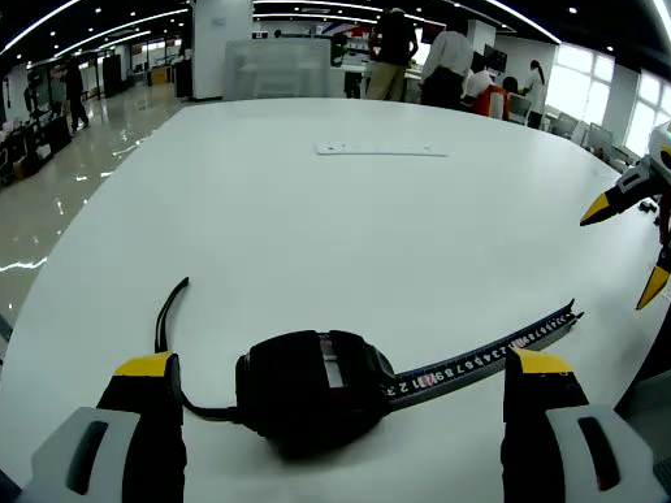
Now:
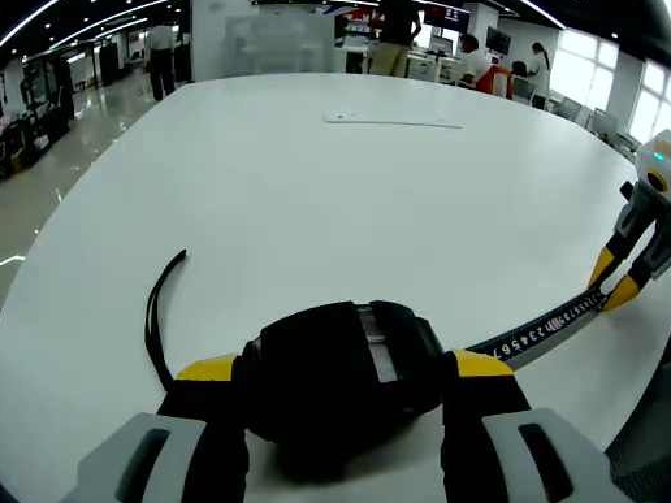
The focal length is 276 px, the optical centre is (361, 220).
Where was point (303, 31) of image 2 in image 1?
[301, 53]
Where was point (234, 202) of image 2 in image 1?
[233, 231]
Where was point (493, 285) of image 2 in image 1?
[467, 310]
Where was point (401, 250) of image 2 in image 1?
[382, 278]
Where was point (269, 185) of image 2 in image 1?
[265, 215]
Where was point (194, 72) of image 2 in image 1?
[195, 88]
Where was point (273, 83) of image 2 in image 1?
[272, 108]
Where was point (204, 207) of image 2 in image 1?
[206, 235]
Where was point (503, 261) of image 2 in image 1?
[479, 288]
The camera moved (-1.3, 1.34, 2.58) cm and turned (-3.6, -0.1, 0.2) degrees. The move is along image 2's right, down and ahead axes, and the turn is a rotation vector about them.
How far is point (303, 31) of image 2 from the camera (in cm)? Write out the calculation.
In image 1: (301, 53)
Lens distortion: too large to triangulate
Depth by eye ≈ 93.0 cm
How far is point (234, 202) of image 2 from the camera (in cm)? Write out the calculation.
In image 1: (233, 231)
Lens distortion: too large to triangulate
Depth by eye ≈ 26.4 cm
